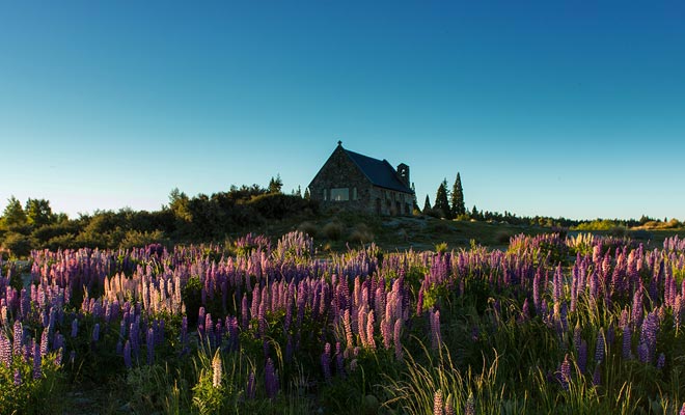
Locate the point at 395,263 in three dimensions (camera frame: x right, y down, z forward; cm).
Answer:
(77, 80, 695)

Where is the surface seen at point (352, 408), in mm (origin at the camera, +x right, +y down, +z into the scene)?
(66, 1335, 3199)

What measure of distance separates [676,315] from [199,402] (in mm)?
3608

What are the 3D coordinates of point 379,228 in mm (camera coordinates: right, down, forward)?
(1635, 944, 21359)

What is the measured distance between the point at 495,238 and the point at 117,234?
1468 cm

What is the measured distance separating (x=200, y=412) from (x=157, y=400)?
94 cm

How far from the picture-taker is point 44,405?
3.31 meters

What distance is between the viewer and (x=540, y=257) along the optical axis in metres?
8.49

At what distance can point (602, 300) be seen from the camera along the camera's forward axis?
4.71 meters

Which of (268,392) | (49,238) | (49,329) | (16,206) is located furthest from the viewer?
(16,206)

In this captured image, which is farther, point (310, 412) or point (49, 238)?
point (49, 238)

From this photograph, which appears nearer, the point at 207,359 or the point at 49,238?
the point at 207,359

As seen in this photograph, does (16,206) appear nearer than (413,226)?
No

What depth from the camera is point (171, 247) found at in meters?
15.2

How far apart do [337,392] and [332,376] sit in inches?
23.4

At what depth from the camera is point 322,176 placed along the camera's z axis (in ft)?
166

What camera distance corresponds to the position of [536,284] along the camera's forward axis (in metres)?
4.42

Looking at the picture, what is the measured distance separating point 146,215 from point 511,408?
79.4ft

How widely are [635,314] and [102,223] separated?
24.2 metres

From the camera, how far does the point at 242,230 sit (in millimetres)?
21984

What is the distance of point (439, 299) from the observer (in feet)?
15.3

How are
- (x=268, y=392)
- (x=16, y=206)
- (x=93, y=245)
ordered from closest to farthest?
(x=268, y=392), (x=93, y=245), (x=16, y=206)

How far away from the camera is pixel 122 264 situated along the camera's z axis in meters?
9.37
